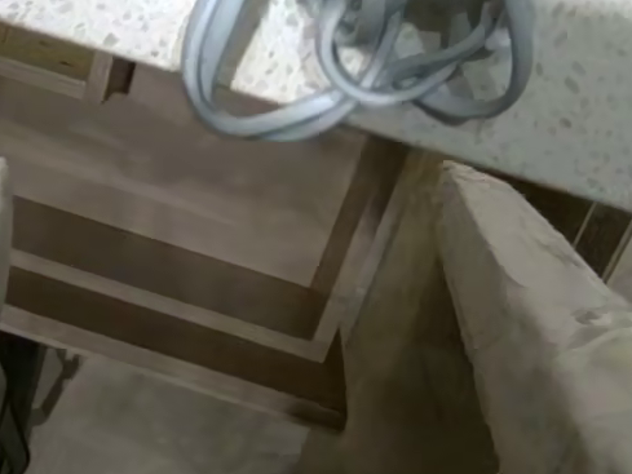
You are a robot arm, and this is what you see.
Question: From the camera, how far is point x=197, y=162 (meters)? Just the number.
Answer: 0.877

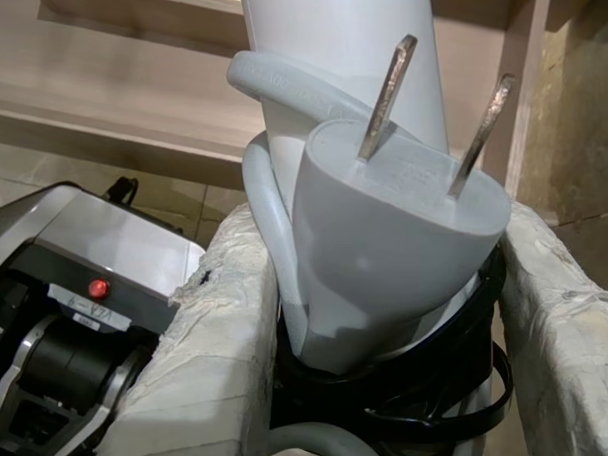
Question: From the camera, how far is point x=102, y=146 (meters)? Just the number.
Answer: 0.671

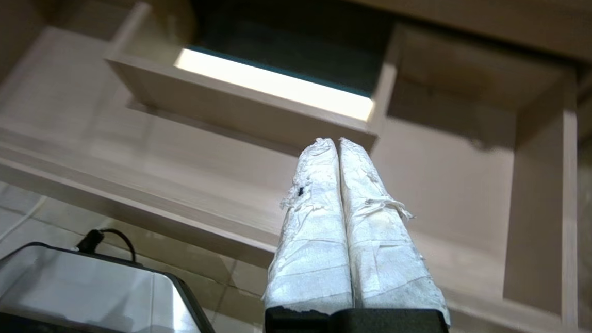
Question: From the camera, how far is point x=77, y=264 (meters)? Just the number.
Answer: 0.513

